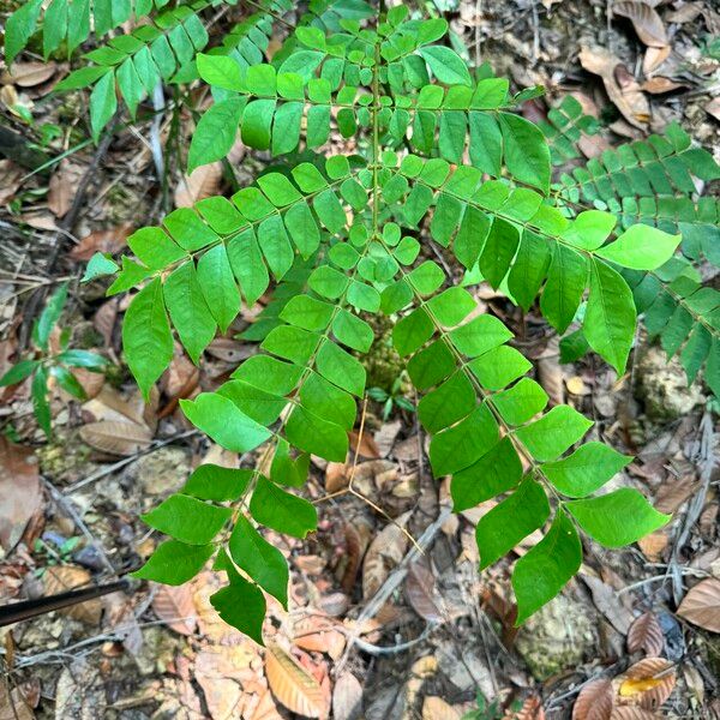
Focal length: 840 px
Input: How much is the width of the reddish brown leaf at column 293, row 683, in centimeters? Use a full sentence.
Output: The width across the reddish brown leaf at column 293, row 683 works out to 2.7 centimetres.
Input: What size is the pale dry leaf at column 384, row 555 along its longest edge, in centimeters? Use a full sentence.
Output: Measured end to end, the pale dry leaf at column 384, row 555 is approximately 7.1 centimetres.
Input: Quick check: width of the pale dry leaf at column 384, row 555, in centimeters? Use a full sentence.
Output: The span of the pale dry leaf at column 384, row 555 from edge to edge is 2.5 centimetres.
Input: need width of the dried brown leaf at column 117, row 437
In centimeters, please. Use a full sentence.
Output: The dried brown leaf at column 117, row 437 is roughly 2.4 centimetres across.
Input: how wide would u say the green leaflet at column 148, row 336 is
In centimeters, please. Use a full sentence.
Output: The physical width of the green leaflet at column 148, row 336 comes out to 2.4 centimetres.
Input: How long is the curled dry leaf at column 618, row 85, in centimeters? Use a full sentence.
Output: The real-world length of the curled dry leaf at column 618, row 85 comes to approximately 8.9 centimetres.
